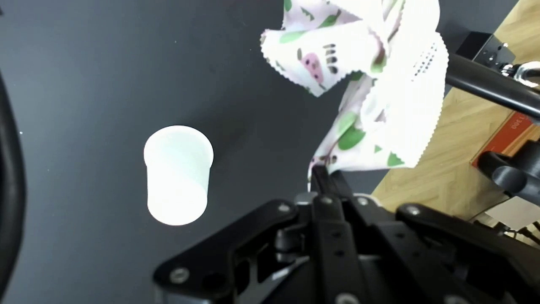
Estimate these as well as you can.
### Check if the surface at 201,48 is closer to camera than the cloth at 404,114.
No

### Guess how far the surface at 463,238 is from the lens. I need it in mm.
Approx. 104 millimeters

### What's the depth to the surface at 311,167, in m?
Approx. 0.175 meters

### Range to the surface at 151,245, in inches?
Approx. 18.9 inches

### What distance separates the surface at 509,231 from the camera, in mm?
Approx. 1631 millimeters

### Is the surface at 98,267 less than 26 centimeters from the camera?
No

